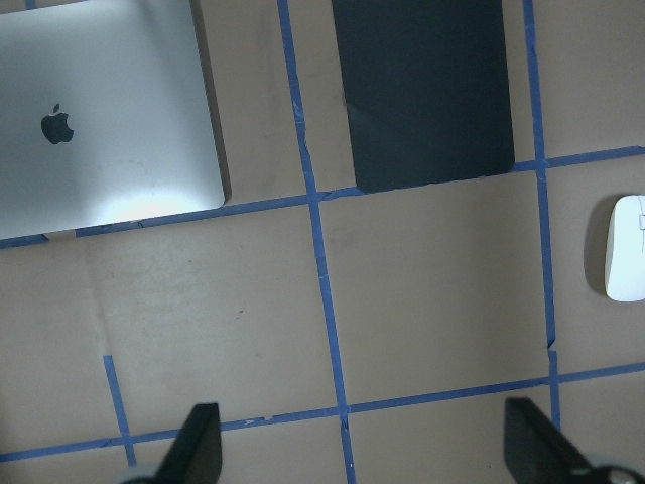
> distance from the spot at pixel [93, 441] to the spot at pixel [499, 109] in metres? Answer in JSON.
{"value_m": 0.557}
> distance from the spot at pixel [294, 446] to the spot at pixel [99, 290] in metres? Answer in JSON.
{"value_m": 0.270}
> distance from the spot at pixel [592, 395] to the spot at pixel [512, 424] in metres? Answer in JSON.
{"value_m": 0.462}
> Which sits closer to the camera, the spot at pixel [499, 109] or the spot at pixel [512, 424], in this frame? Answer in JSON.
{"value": "spot at pixel [512, 424]"}
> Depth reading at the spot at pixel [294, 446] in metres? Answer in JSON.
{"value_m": 0.521}
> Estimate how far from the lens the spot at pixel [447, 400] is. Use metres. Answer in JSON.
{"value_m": 0.514}
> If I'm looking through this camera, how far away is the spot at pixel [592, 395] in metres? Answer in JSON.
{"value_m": 0.516}
